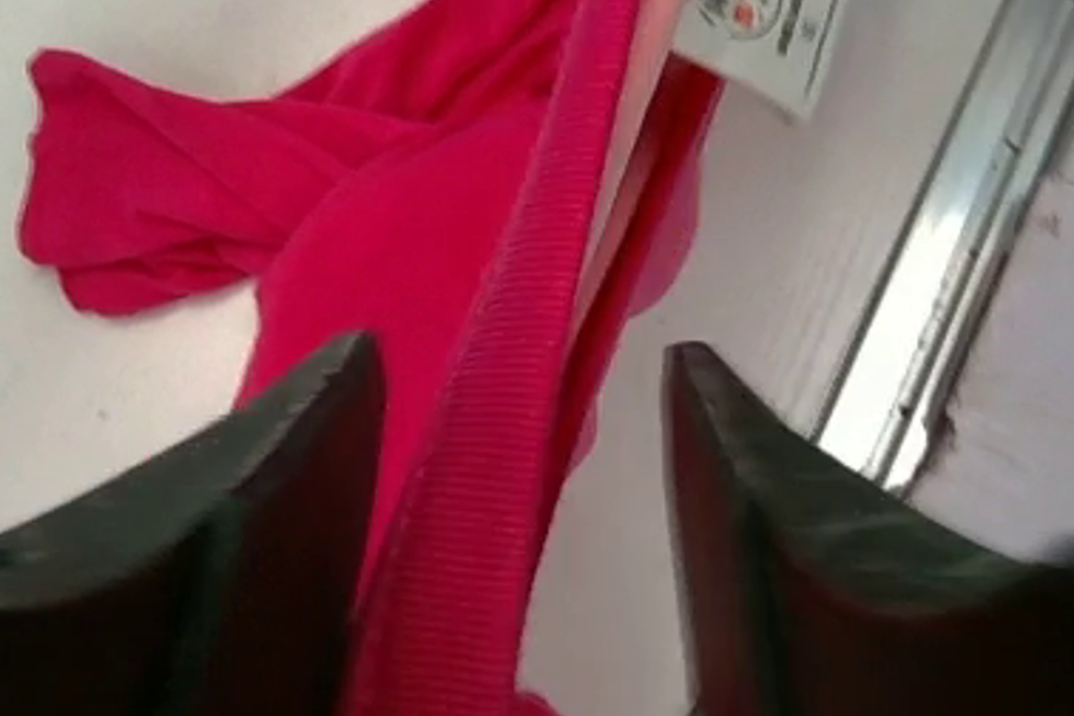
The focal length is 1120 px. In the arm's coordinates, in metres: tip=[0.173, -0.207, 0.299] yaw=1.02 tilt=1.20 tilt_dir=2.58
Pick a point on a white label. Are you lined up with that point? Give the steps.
White label: pixel (754, 9)
Going straight down, the gripper lands at: (540, 516)
Offset right in the image: about 0.033 m
Offset up in the image: about 0.053 m
Image right, in the arm's axes = (cos(yaw), sin(yaw)) = (cos(1.02), sin(1.02)) = (0.523, 0.852)
Image up, in the arm's axes = (-sin(yaw), cos(yaw)) = (-0.852, 0.523)
Move = offset right * image right + offset up * image up = 0.033 * (0.523, 0.852) + 0.053 * (-0.852, 0.523) = (-0.028, 0.056) m
Target = tip + move = (0.173, -0.207) + (-0.028, 0.056) = (0.145, -0.151) m
Distance to move = sqrt((-0.028)^2 + 0.056^2) = 0.063 m
Lined up (within 0.02 m)? 0.063 >= 0.02, so no
